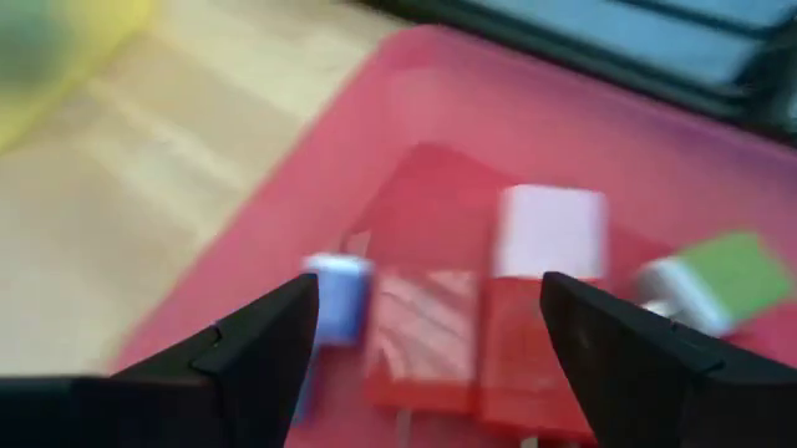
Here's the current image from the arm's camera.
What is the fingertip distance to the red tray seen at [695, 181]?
0.126 m.
